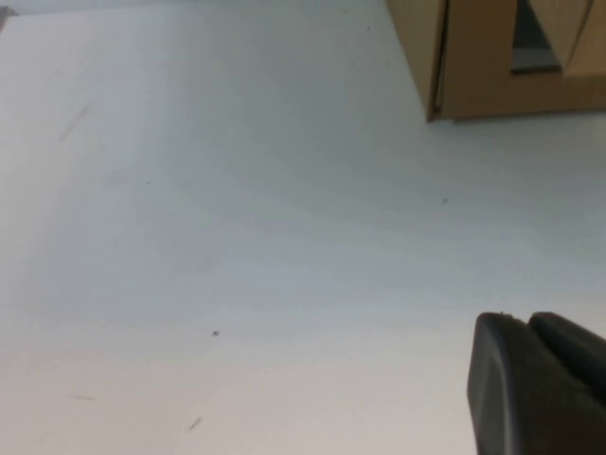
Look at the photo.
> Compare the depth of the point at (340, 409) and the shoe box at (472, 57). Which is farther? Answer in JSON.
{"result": "shoe box at (472, 57)"}
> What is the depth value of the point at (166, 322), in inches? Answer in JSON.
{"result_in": 11.5}
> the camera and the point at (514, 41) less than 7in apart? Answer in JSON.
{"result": false}
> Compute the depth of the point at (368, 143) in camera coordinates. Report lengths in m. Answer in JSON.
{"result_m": 0.409}
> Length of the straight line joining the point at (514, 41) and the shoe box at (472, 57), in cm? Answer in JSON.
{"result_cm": 3.0}
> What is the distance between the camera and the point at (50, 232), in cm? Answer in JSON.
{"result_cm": 35.2}
